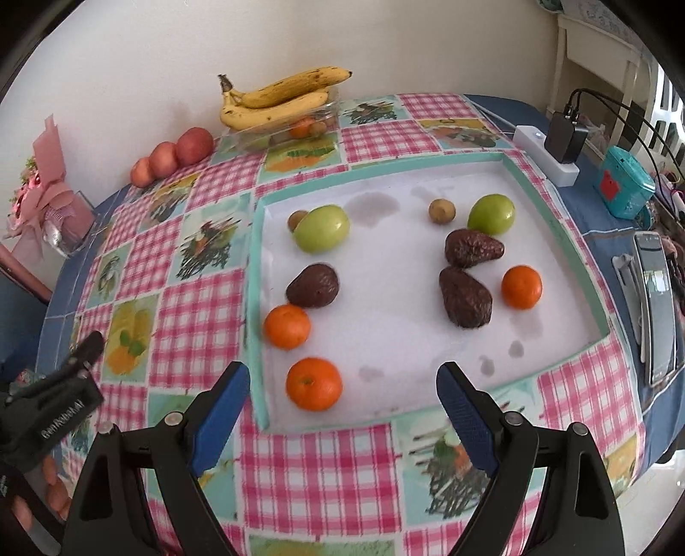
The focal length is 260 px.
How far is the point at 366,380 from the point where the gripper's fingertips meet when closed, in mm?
66

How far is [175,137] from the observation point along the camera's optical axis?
42.7 cm

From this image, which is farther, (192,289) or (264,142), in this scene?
(264,142)

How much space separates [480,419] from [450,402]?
0.076 feet

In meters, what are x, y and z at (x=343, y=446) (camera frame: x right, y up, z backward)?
(0.002, -0.111, -0.167)

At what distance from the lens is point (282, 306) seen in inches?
7.76

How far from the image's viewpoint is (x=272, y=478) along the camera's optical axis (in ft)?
0.528

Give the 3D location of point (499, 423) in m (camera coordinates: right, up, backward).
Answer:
(0.049, -0.041, -0.064)

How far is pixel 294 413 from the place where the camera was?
18.2 cm

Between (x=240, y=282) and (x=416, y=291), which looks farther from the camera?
(x=240, y=282)

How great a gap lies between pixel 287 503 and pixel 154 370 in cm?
19.3

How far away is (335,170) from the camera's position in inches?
11.57

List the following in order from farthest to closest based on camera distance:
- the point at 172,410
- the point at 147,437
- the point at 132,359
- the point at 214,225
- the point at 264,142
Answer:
the point at 264,142
the point at 214,225
the point at 132,359
the point at 172,410
the point at 147,437

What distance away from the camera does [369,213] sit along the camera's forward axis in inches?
10.09

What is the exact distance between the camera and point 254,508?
0.484ft

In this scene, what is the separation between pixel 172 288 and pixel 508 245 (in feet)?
1.213

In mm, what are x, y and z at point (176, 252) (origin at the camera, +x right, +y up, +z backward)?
(-220, 56, -298)

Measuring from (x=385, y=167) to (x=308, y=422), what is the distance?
0.251 m

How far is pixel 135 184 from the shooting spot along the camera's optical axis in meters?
0.413

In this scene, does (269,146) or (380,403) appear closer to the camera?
(380,403)

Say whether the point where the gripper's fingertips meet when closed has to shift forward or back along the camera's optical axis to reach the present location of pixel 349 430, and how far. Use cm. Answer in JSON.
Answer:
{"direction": "forward", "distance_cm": 4.4}

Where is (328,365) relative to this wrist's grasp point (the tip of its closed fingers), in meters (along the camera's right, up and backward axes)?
(-0.010, -0.011, -0.042)

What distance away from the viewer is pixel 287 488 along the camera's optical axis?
15.5 centimetres

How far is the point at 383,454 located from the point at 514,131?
484 mm

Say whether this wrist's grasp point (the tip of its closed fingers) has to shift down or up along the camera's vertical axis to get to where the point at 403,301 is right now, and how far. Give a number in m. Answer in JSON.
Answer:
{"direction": "up", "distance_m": 0.030}

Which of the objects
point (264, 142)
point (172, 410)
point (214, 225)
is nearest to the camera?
point (172, 410)

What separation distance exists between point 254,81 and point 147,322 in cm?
46.0
